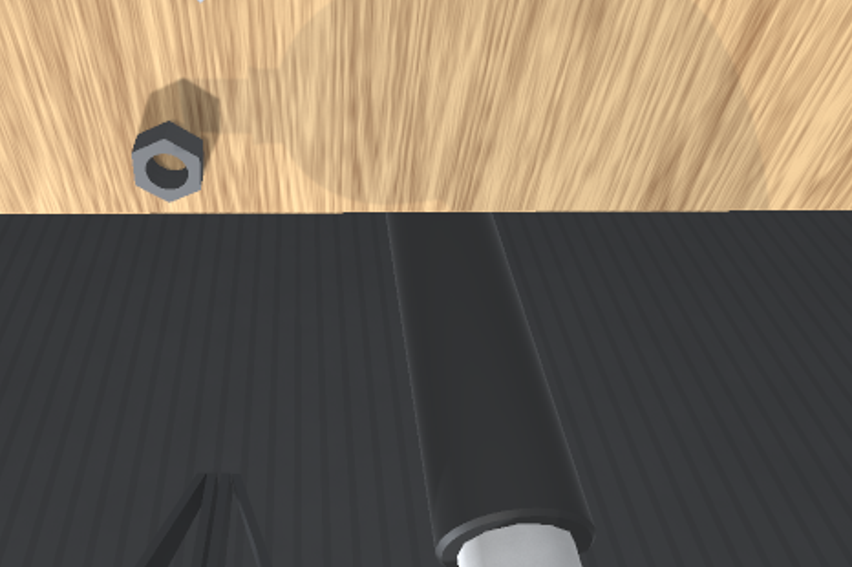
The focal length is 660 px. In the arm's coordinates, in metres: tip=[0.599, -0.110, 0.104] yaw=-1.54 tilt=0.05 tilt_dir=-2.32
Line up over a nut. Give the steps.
Nut: pixel (163, 176)
Spot straight below the gripper: (252, 124)
Error right in the image ≈ -0.028 m
Error up in the image ≈ -0.015 m
Image right, in the arm's axes = (cos(yaw), sin(yaw)) = (cos(-1.54), sin(-1.54)) = (0.031, -1.000)
Image up, in the arm's axes = (-sin(yaw), cos(yaw)) = (1.000, 0.031)
Move = error right * image right + error up * image up = -0.028 * (0.031, -1.000) + (-0.015) * (1.000, 0.031) = (-0.016, 0.028) m
Goal = tip + move = (0.599, -0.110) + (-0.016, 0.028) = (0.583, -0.082) m
Length of the move = sqrt((-0.016)^2 + 0.028^2) = 0.032 m
Already lined up (within 0.02 m)? 0.032 >= 0.02, so no
